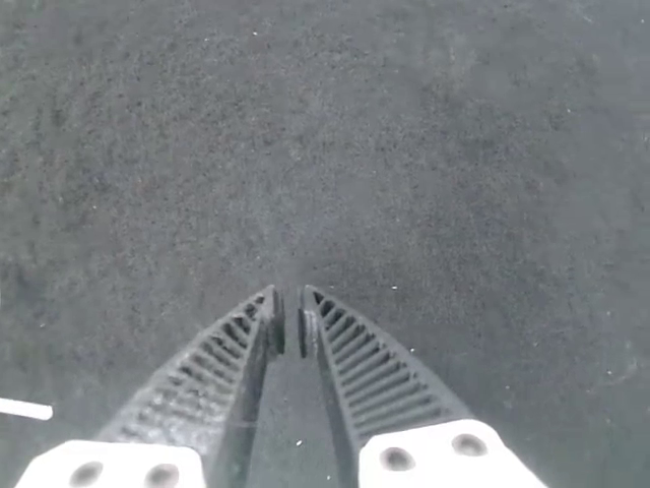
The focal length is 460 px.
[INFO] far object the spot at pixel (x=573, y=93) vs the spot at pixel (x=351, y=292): the spot at pixel (x=573, y=93)
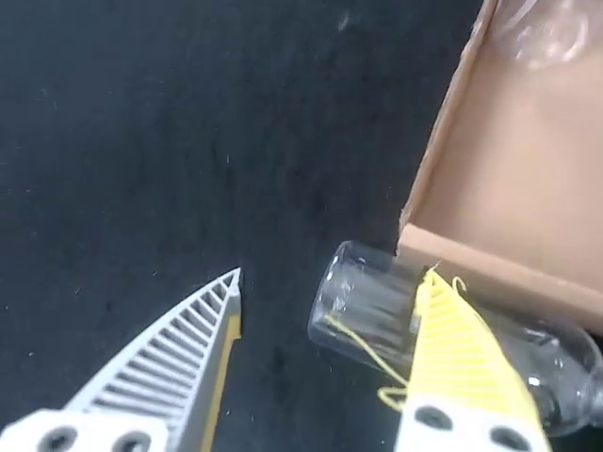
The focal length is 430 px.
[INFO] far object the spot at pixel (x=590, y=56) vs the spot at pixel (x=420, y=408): the spot at pixel (x=590, y=56)
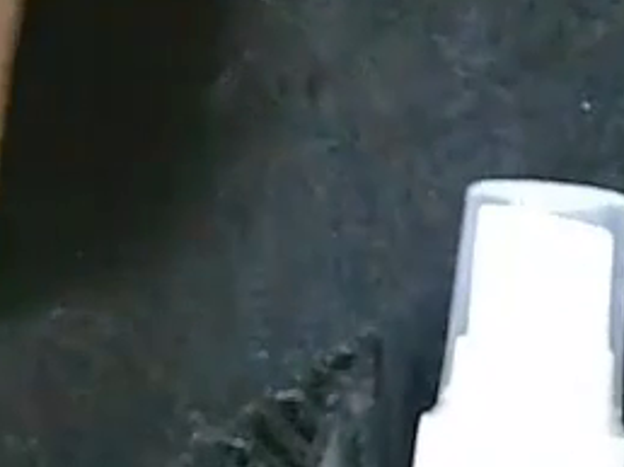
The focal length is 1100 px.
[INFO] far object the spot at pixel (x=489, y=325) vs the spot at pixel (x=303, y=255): the spot at pixel (x=303, y=255)
